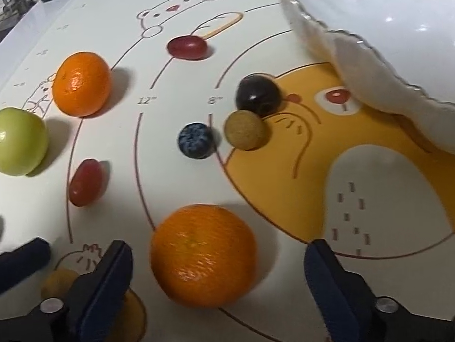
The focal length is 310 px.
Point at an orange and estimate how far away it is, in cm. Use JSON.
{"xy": [203, 250], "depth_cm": 11.3}
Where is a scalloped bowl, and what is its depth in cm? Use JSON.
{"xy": [426, 35], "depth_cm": 21.0}
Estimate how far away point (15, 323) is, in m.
0.067
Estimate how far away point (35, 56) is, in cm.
29.1
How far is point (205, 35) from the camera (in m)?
0.249
